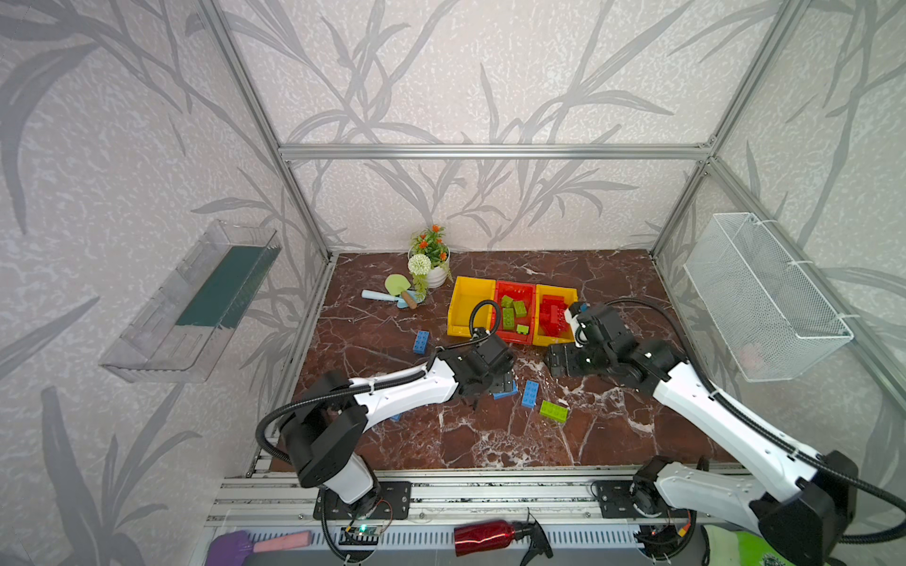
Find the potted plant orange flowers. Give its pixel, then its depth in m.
(429, 260), 1.008 m
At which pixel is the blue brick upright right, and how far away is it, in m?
(528, 400), 0.881 m
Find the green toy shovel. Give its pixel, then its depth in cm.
(396, 285), 113.5 cm
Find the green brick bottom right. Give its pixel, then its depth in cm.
(549, 409), 86.6 cm
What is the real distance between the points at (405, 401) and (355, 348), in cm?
54.7
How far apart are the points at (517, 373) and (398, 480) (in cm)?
38.8
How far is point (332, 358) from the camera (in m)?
0.973
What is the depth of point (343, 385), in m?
0.468
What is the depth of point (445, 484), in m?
0.781
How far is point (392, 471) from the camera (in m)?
0.804
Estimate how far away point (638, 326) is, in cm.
104.1
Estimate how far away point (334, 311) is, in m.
1.074
